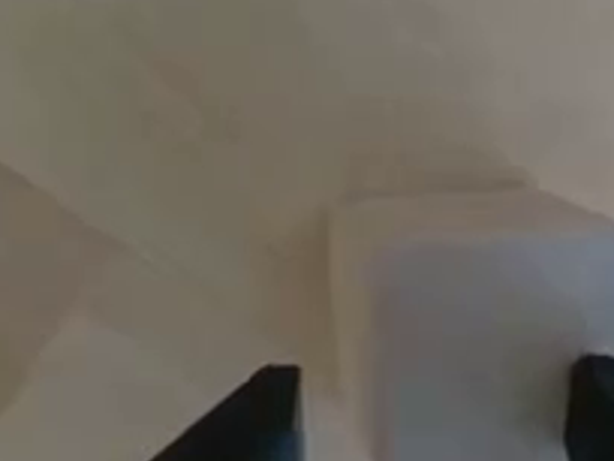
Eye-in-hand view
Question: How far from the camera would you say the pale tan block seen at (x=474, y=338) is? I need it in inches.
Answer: 4.2 inches or so.

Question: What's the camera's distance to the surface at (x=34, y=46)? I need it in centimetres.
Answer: Depth: 11.5 centimetres.

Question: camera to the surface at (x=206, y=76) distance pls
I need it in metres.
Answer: Its depth is about 0.118 metres.

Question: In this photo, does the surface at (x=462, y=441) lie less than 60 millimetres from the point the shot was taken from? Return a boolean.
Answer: False

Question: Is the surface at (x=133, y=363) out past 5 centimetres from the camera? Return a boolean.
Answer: True

